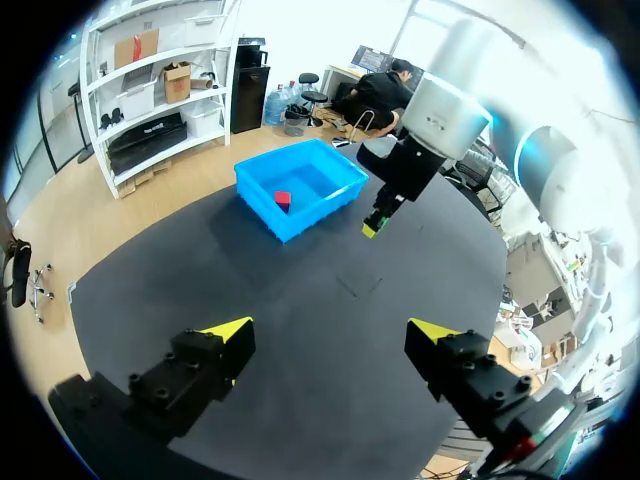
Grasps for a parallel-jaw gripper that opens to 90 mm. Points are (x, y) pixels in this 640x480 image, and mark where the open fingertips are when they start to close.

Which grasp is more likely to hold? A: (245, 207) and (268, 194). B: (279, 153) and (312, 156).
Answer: A

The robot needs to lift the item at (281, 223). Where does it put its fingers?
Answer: [[322, 197], [336, 215]]

